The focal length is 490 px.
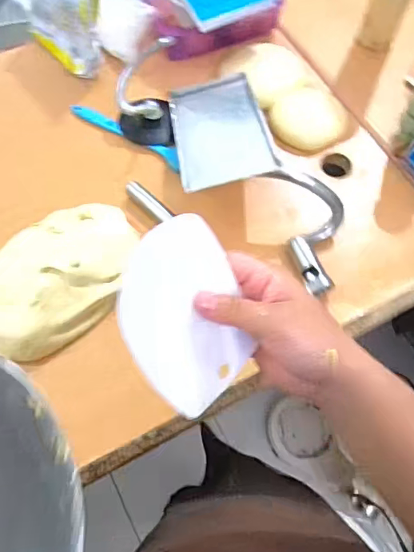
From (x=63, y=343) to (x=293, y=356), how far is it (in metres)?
0.385

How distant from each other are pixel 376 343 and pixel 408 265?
772 millimetres

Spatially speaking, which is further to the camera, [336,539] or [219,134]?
[219,134]

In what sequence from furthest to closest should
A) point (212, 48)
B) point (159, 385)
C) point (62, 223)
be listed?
point (212, 48) → point (62, 223) → point (159, 385)

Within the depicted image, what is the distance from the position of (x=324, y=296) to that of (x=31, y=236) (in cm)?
40.4

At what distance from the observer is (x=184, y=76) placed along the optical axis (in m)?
0.822

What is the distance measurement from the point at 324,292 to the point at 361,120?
33.9cm

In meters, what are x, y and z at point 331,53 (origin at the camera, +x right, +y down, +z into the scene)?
(0.223, -0.398, 0.862)

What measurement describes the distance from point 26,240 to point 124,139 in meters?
0.230

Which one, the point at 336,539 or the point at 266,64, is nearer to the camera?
the point at 336,539

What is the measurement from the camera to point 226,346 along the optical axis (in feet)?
1.085

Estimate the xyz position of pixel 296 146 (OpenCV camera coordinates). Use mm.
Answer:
(139, -202, 753)

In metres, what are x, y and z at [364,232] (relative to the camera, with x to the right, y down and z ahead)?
(0.227, -0.064, 0.701)

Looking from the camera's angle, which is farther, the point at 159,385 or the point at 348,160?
the point at 348,160

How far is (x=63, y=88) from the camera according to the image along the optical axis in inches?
31.89

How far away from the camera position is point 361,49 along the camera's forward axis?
2.782 ft

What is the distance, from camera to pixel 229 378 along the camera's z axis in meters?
0.335

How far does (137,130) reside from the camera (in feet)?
2.502

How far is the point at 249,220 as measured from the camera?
0.703 metres

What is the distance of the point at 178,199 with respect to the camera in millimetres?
738

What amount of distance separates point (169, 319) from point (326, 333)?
3.89 inches

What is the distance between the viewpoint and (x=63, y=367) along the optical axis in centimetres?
61.3

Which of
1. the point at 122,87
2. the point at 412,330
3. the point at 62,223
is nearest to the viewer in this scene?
the point at 62,223
